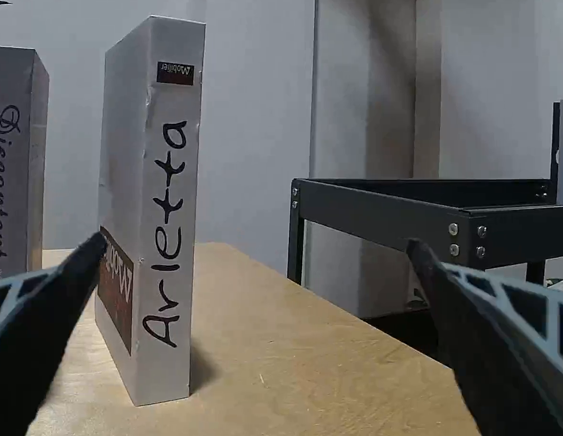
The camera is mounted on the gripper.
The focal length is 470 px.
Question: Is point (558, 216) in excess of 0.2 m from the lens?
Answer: yes

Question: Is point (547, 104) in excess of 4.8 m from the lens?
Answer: no

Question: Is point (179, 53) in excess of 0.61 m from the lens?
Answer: no

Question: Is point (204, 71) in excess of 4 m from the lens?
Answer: no

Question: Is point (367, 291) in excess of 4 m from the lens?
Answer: no

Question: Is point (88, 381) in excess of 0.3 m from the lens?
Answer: yes

